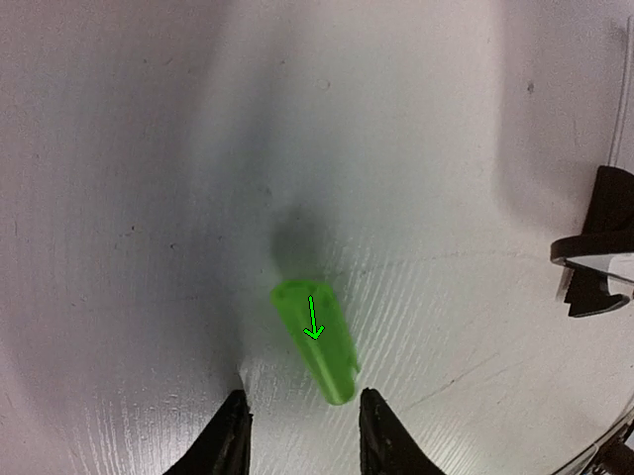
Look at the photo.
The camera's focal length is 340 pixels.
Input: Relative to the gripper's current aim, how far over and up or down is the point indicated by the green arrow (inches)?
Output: 0.1 in to the right, 0.9 in up
